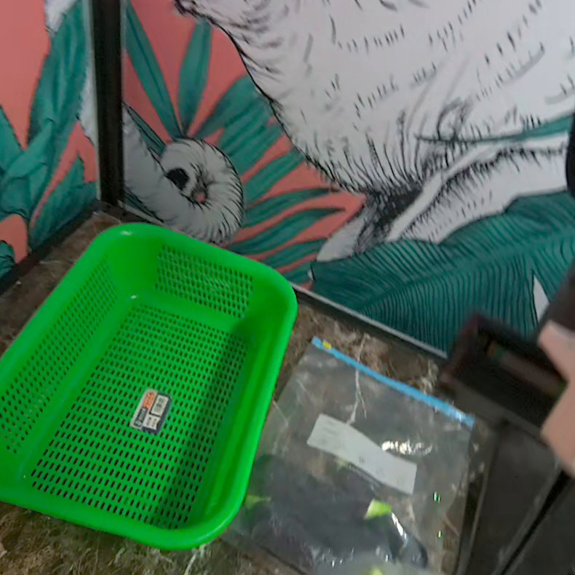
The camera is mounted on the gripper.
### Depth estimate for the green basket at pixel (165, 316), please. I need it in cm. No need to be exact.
~70 centimetres

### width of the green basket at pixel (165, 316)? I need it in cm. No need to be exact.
~27 centimetres

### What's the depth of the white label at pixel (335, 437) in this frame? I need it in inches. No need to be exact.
~24 inches

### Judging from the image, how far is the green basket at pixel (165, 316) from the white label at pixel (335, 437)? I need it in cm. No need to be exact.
~29 centimetres

